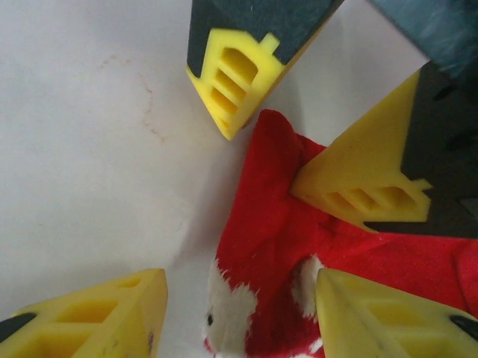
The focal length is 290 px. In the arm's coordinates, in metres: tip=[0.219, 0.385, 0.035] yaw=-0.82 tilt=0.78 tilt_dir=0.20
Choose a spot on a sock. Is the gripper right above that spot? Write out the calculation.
Sock: pixel (276, 216)
Going straight down, the gripper lands at: (234, 281)
Error right in the picture ≈ 0.018 m
Error up in the picture ≈ 0.023 m
Picture right, in the arm's axes = (cos(yaw), sin(yaw)) = (cos(-0.82), sin(-0.82)) = (0.682, -0.731)
Picture up, in the arm's axes = (-sin(yaw), cos(yaw)) = (0.731, 0.682)
Move = error right · picture right + error up · picture up = 0.018 · (0.682, -0.731) + 0.023 · (0.731, 0.682) = (0.029, 0.003) m
Target = tip + move = (0.219, 0.385) + (0.029, 0.003) = (0.248, 0.388) m
Distance to move = √(0.029² + 0.003²) = 0.029 m
Lined up (within 0.02 m)? 0.029 ≥ 0.02, so no
